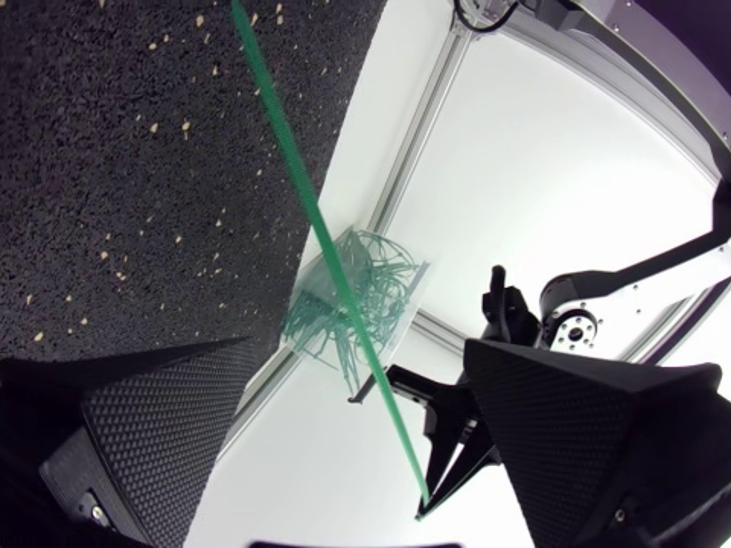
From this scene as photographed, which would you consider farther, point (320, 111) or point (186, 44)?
point (320, 111)

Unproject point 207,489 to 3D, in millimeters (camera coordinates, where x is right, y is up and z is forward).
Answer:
(-266, -371, 463)

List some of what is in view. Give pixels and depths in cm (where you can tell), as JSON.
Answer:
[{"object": "tie", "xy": [294, 171]}, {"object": "bin", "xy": [381, 286], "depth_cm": 52.8}]

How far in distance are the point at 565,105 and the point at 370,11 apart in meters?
0.485

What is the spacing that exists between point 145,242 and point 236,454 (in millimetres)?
507

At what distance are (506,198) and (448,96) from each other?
243 millimetres

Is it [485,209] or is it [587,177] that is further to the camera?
[485,209]

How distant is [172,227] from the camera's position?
0.187 meters

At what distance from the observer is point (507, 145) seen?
61.5cm

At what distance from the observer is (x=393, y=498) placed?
555mm

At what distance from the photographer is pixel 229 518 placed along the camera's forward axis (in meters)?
0.437

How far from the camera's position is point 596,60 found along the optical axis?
1.350 ft

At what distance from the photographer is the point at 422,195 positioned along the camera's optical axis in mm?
749

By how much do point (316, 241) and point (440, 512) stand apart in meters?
0.563

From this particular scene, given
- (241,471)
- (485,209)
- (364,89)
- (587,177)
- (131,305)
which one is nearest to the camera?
(131,305)

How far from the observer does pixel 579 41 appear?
15.99 inches

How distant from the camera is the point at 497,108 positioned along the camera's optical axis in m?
0.586

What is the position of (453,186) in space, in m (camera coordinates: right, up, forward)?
(0.188, 0.186, 0.710)
